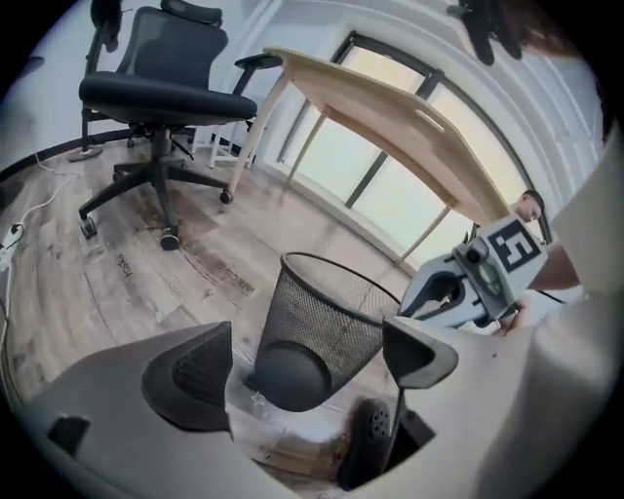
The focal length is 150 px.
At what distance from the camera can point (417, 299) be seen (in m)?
0.15

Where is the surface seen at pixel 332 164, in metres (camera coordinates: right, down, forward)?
(0.265, -0.915, 1.412)

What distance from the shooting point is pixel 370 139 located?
0.83m

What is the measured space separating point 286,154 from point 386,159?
1.10 m

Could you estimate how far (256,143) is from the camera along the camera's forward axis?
3.635 ft

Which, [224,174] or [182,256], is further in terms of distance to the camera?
[224,174]

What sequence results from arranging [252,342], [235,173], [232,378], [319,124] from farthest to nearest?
[319,124], [235,173], [252,342], [232,378]

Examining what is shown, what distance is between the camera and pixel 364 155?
1255 mm

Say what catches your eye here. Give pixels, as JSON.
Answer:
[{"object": "wooden desk", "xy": [390, 117]}]

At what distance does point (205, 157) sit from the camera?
1.00m

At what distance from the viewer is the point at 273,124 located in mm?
1125

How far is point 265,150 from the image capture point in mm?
1270

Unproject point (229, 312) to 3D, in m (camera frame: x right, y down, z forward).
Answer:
(-0.218, 0.174, 0.364)

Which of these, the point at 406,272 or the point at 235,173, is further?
the point at 406,272

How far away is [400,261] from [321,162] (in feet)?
4.23

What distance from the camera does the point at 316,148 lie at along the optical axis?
54.79 inches

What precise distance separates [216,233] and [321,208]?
964 millimetres

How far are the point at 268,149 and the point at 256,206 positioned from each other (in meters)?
0.91
